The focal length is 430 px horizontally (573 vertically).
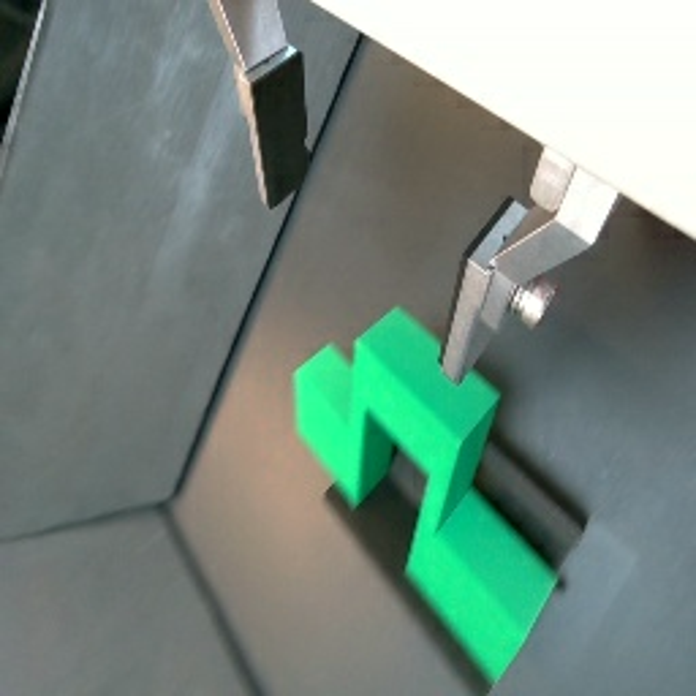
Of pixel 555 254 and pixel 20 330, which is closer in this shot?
pixel 555 254

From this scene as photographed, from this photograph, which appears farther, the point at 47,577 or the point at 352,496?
the point at 47,577

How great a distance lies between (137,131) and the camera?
1.075ft

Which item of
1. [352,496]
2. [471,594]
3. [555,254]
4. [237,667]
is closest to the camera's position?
[555,254]

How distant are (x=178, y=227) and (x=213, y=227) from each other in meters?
0.028

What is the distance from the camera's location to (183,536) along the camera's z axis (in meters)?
0.392

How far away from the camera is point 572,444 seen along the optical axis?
230 mm

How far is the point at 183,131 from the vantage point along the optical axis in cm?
33.0

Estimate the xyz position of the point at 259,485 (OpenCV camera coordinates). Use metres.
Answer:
(-0.066, 0.085, 0.348)

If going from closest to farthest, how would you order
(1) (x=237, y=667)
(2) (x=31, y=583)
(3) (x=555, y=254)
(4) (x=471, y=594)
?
(3) (x=555, y=254), (4) (x=471, y=594), (1) (x=237, y=667), (2) (x=31, y=583)

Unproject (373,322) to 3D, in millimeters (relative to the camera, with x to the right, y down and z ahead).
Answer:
(24, -13, 304)

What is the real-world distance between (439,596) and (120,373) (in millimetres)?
294

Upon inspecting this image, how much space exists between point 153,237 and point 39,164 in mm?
93

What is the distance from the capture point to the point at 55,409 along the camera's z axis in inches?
14.55

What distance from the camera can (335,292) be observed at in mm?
324

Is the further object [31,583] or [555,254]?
[31,583]

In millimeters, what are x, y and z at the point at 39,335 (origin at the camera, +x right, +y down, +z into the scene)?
(-255, -7, 355)

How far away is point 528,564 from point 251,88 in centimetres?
19.4

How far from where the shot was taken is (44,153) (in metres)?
0.326

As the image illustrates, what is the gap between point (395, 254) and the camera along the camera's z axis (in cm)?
29.9

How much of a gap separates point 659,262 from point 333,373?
18.1 cm

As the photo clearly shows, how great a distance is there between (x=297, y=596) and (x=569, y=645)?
18.2 cm

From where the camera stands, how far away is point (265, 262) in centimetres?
35.6
